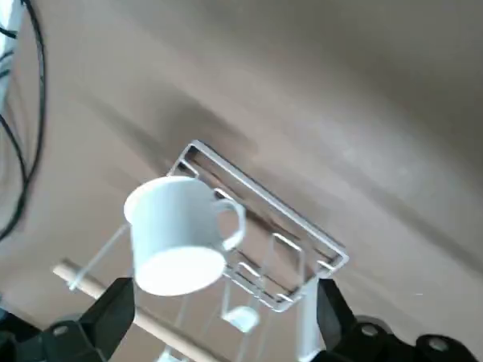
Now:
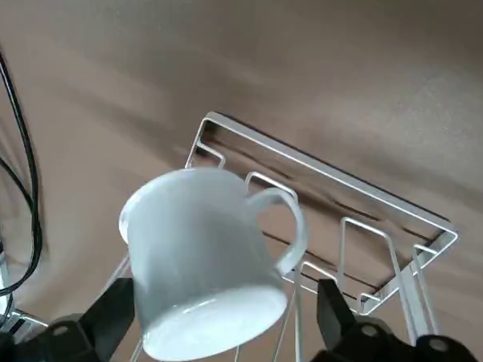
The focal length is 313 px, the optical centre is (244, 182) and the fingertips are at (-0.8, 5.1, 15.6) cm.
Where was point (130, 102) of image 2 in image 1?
[138, 120]
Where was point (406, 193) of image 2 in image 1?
[320, 224]
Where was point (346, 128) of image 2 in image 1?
[286, 171]
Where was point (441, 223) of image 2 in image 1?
[339, 248]
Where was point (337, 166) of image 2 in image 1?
[276, 195]
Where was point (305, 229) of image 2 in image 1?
[245, 233]
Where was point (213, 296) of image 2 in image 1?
[183, 247]
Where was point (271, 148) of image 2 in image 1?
[232, 174]
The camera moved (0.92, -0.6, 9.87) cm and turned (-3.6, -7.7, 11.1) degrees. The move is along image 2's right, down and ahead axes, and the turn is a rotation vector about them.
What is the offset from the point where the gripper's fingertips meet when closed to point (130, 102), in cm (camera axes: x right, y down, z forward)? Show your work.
In image 1: (138, 120)
Lens distortion: small
With the camera's turn undone = (138, 120) rotated by (3.6, 7.7, -11.1) degrees = (170, 119)
Parallax in x = 170 − 130 = 40 px
Pixels from centre = 170 − 244 = -74 px
Depth = (focal length × move right − pixels from centre × move ahead) ÷ parallax = (313 × 0.92 − (-74) × 9.87) ÷ 40 = (287.96 − (-730.38)) ÷ 40 = 1018.34 ÷ 40 = 25.5 cm
Right of the camera = (x − centre x) × depth ÷ focal length = (130 − 244) × 25.5 ÷ 313 = -9.3 cm
Down from the camera = (y − centre y) × depth ÷ focal length = (102 − 182) × 25.5 ÷ 313 = -6.5 cm
From the fingertips = (right, down, depth) − fingertips = (-9.3, -6.5, 25.5) − (-0.8, 5.1, 15.6) = (-8.5, -11.6, 9.9) cm
Between the fingers? no
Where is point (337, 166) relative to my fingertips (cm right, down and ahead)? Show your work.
In image 1: (276, 195)
Lens distortion: small
With the camera's turn undone = (276, 195) rotated by (3.6, 7.7, -11.1) degrees = (319, 165)
Parallax in x = 319 − 337 = -18 px
Pixels from centre = 319 − 244 = 75 px
Depth = (focal length × move right − pixels from centre × move ahead) ÷ parallax = (313 × 0.92 − 75 × 9.87) ÷ (-18) = (287.96 − 740.25) ÷ (-18) = -452.29 ÷ (-18) = 25.1 cm
Right of the camera = (x − centre x) × depth ÷ focal length = (337 − 244) × 25.1 ÷ 313 = 7.5 cm
Down from the camera = (y − centre y) × depth ÷ focal length = (166 − 182) × 25.1 ÷ 313 = -1.3 cm
From the fingertips = (right, down, depth) − fingertips = (7.5, -1.3, 25.1) − (-0.8, 5.1, 15.6) = (8.3, -6.4, 9.5) cm
Between the fingers? no
